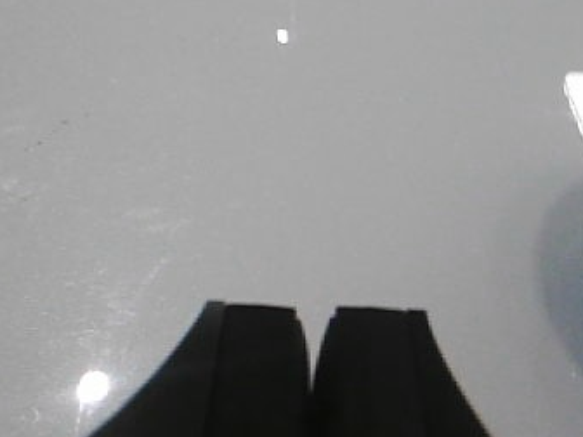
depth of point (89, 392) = 12.6 inches.
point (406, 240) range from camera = 15.4 inches.
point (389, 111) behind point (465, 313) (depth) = 3.2 inches.
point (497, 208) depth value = 16.2 inches.
